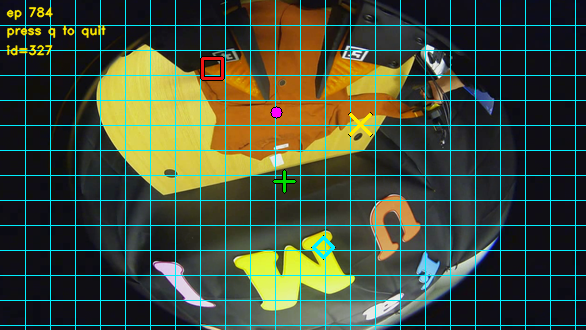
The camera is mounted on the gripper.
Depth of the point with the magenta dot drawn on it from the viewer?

15.8 inches

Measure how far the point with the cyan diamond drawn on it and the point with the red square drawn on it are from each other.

23.1 inches

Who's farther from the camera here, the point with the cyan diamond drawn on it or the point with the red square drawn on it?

The point with the cyan diamond drawn on it

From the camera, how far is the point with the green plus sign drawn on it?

25.0 inches

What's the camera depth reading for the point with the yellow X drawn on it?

24.3 inches

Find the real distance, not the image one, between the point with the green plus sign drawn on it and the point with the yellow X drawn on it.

17.7 inches

